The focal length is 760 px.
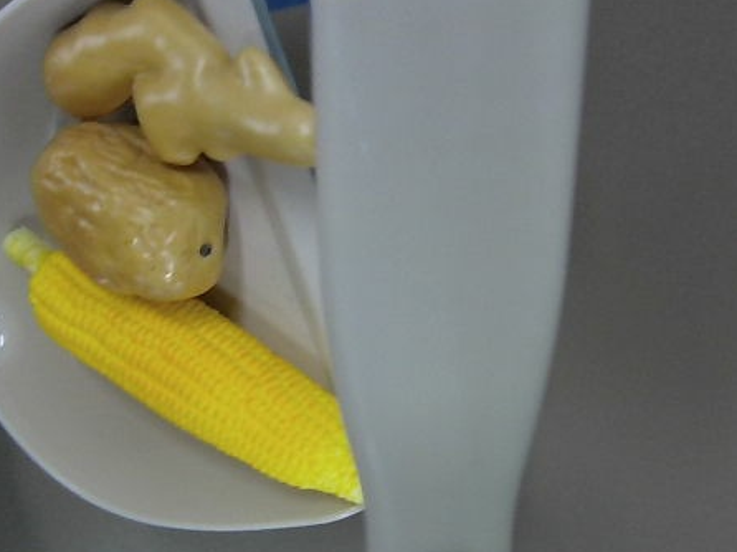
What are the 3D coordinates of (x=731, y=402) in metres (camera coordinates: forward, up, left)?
(0.282, -0.047, -0.135)

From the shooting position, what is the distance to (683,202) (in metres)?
0.275

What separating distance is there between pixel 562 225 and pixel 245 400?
224 mm

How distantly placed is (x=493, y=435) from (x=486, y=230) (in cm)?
2.9

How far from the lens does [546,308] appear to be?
106 mm

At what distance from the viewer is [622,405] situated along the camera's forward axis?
0.299m

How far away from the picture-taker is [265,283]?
32.8cm

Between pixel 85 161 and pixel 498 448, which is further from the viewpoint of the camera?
pixel 85 161

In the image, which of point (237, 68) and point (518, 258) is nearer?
point (518, 258)

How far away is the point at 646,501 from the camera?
303 millimetres

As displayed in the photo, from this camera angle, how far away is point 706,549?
0.297 meters

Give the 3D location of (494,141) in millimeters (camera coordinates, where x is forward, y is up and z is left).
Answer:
(98, 17, -16)

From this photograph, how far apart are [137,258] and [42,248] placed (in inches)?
2.68

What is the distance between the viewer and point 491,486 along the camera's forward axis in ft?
0.359

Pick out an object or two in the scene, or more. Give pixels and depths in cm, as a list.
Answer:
- brush handle (445, 260): 10.1 cm

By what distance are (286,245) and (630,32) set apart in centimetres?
15.3

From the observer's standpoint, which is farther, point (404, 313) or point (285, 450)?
point (285, 450)

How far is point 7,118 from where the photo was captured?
31.9 cm
